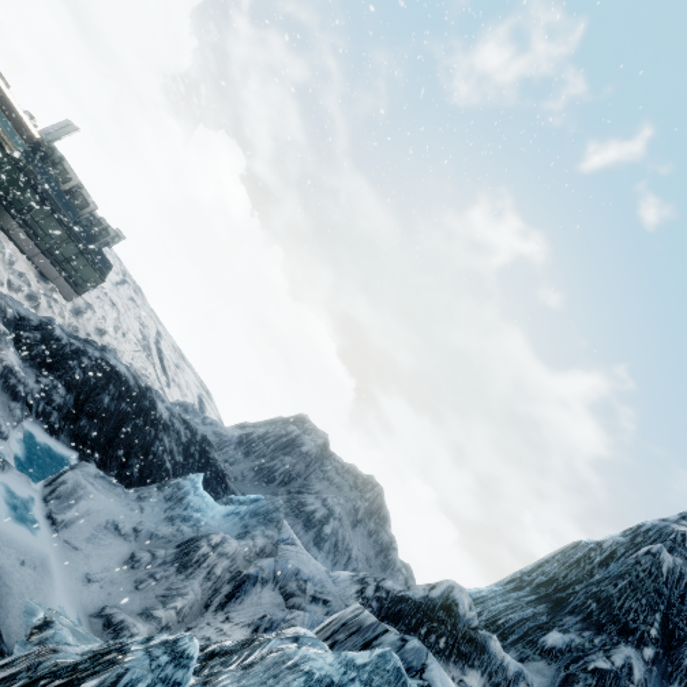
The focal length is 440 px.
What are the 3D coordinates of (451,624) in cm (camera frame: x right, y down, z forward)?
(333, 866, 1403)

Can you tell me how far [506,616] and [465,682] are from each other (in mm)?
5098

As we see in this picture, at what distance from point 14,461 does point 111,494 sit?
306cm

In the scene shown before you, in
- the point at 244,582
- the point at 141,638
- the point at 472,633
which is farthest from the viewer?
the point at 472,633

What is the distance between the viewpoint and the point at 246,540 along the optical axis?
13337 millimetres

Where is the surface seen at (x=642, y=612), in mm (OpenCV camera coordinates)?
(11177, 10020, 17028)

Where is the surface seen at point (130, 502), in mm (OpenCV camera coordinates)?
(-6800, 5010, 14095)

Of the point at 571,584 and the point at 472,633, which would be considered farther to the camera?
the point at 571,584

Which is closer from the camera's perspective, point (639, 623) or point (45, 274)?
point (639, 623)

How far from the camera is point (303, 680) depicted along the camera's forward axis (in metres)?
5.74

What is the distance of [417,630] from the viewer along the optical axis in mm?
13427

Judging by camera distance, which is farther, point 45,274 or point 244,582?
point 45,274

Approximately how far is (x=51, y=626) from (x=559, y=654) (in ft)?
51.9

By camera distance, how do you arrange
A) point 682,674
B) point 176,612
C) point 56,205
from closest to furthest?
point 176,612 < point 682,674 < point 56,205

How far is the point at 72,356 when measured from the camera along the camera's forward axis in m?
17.1

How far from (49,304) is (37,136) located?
10049mm

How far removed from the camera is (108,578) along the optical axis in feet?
36.4

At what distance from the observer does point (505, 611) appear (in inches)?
718

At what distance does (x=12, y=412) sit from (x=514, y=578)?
70.1 ft

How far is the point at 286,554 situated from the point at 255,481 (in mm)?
21421

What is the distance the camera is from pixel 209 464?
26.9 meters

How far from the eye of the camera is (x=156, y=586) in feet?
37.3

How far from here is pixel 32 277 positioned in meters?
24.7
